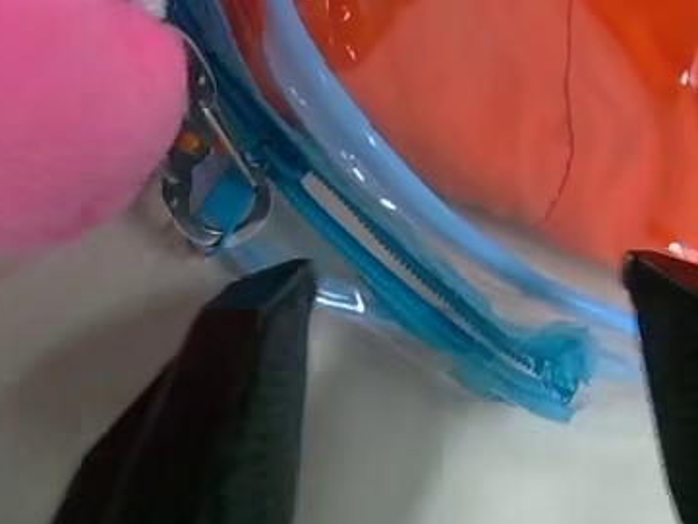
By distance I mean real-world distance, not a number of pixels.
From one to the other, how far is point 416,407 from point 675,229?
0.06 meters

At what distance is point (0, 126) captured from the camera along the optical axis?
0.07 m

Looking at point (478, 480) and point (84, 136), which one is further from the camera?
point (478, 480)

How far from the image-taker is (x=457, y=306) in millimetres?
117

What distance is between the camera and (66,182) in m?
0.07

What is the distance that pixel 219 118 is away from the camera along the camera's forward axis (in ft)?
0.34

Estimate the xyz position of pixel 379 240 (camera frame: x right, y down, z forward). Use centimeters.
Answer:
(0.5, -0.3, 11.2)

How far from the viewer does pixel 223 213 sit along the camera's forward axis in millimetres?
108

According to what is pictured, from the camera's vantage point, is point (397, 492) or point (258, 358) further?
point (397, 492)

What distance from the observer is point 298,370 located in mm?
89

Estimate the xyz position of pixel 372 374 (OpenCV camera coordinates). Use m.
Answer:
(0.004, 0.017, 0.117)

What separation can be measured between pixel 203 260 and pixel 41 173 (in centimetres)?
4.1

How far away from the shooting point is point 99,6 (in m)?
0.07

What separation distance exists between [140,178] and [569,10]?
0.09 meters

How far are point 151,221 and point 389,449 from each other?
48 mm

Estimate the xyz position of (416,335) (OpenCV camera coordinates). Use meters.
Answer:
(0.011, 0.011, 0.119)

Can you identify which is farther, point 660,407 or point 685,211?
point 685,211

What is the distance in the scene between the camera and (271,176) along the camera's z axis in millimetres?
106

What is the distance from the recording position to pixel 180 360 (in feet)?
0.25

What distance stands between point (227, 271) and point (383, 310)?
24 millimetres
